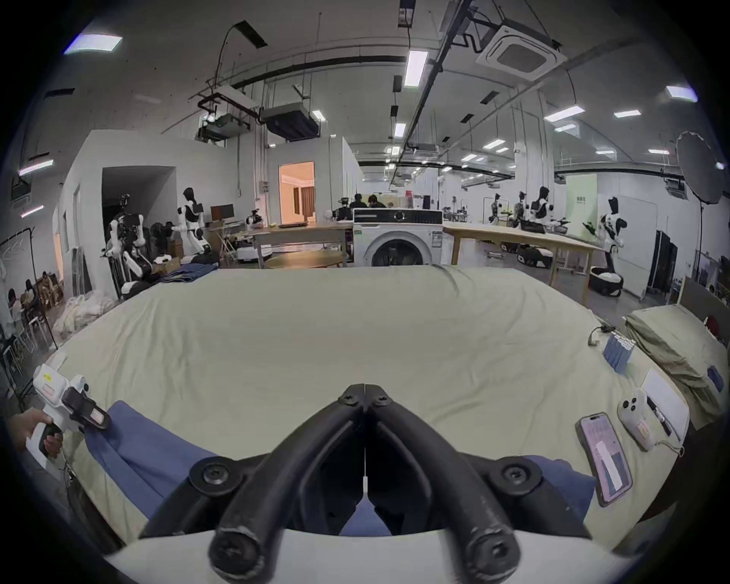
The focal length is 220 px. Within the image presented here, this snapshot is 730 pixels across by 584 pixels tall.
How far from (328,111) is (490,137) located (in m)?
5.877

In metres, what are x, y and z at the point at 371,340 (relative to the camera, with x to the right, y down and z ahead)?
(0.014, 0.102, 0.443)

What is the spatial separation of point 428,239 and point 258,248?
1.406 m

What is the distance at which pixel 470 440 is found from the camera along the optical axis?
21.4 cm

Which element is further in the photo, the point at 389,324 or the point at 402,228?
the point at 402,228

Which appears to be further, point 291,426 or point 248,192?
point 248,192

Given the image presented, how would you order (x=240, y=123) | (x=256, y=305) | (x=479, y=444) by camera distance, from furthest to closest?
(x=240, y=123) → (x=256, y=305) → (x=479, y=444)

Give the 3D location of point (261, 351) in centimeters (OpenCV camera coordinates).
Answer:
(-21.3, 12.3, 40.2)

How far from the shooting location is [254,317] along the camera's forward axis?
0.541m

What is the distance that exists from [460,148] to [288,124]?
20.221ft

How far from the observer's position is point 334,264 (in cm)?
165.0

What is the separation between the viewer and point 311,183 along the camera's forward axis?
6138 millimetres

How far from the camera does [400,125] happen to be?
205.00 inches

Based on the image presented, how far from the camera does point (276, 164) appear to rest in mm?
5423

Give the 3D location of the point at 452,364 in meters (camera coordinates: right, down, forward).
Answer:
(0.158, 0.131, 0.358)

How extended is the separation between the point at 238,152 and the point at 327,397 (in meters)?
6.931

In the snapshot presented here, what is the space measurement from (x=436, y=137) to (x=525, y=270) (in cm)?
641.0

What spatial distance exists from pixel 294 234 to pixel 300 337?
1.212 metres

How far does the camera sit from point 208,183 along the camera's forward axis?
403.3 centimetres

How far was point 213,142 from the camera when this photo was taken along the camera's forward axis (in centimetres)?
406.1

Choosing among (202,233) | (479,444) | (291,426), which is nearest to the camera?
(479,444)

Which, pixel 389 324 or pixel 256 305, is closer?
pixel 389 324

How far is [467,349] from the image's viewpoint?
393 mm
